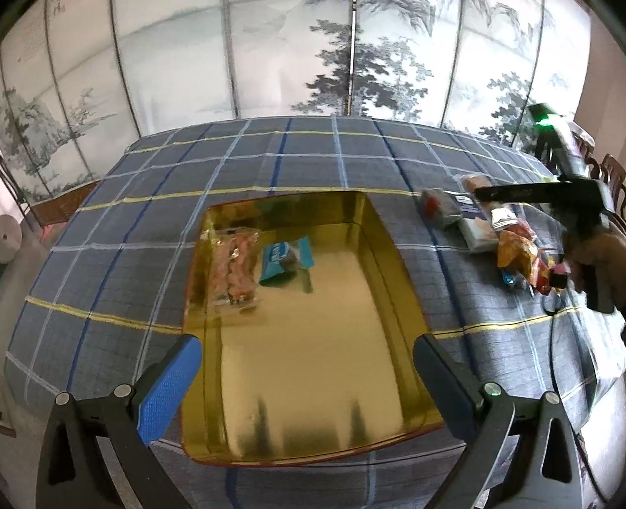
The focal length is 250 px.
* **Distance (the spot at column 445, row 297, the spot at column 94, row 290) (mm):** 423
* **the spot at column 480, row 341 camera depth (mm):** 202
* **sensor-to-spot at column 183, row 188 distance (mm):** 367
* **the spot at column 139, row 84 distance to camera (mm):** 732
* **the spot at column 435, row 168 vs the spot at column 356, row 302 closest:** spot at column 356, row 302
